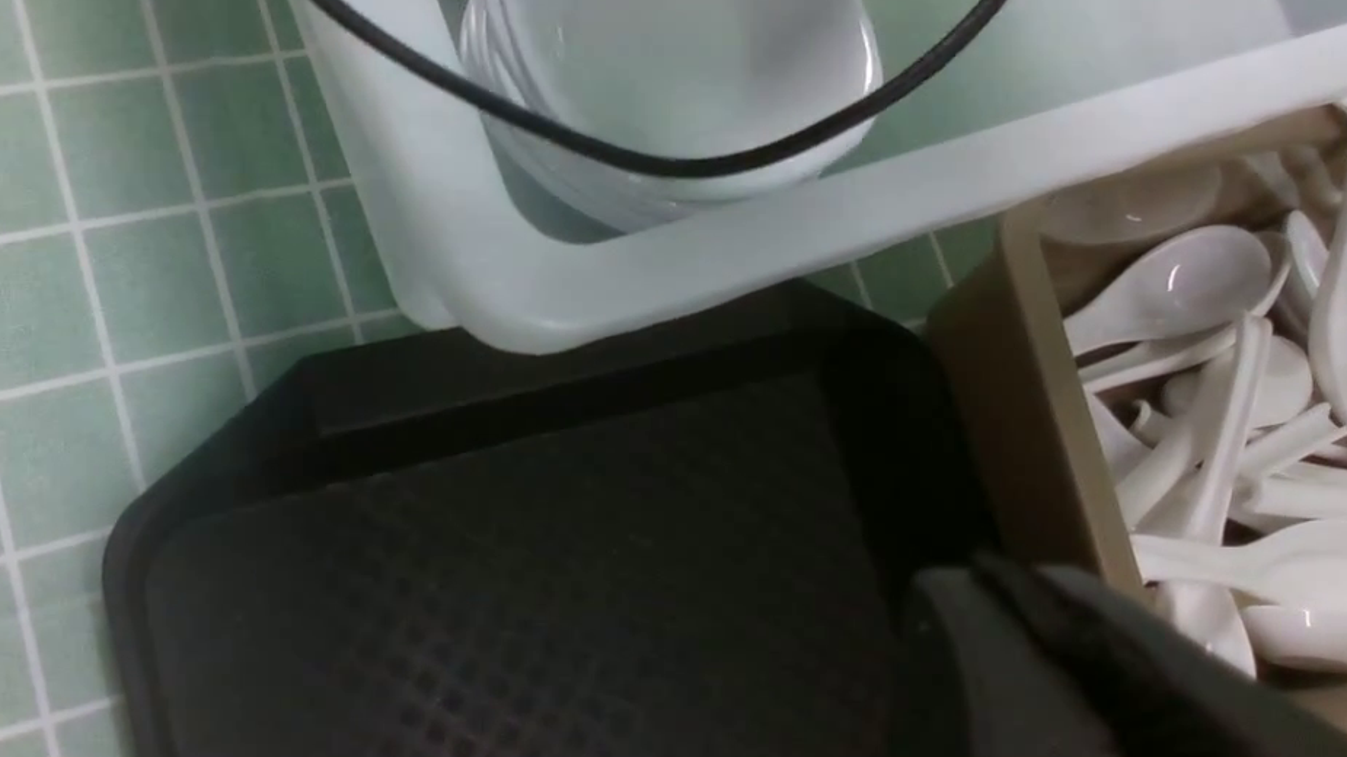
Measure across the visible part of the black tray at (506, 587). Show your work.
Actual span: about 30.0 cm
Edges: (107, 555), (970, 555)
Apparent span = 970 - 107 = 863 px
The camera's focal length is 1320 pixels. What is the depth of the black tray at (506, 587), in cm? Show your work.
Depth = focal length * actual span / apparent span = 1320 * 30.0 / 863 = 45.9 cm
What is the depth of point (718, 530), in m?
0.456
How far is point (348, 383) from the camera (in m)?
0.400
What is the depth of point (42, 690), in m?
0.380
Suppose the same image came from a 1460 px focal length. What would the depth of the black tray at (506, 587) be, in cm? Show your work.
Depth = focal length * actual span / apparent span = 1460 * 30.0 / 863 = 50.8 cm
